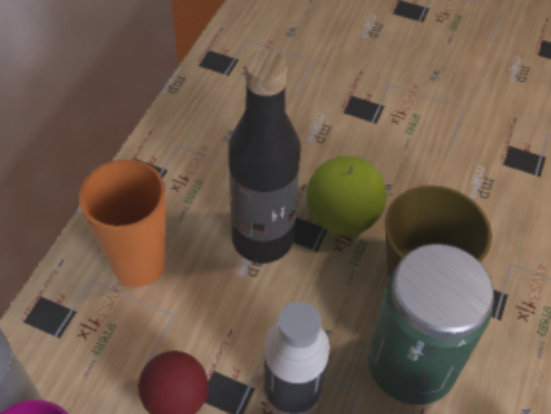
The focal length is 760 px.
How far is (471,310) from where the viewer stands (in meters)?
0.539

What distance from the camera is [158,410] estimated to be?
0.593 meters

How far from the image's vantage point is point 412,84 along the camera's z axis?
0.855 metres

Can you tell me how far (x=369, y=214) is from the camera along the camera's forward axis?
27.31 inches

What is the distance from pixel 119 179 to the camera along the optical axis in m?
0.653

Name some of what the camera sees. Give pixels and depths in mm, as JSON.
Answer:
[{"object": "ball", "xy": [172, 386], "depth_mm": 589}, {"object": "cup", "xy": [127, 203], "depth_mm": 679}]

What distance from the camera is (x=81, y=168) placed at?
1.375 metres

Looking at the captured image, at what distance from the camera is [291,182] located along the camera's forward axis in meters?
0.629
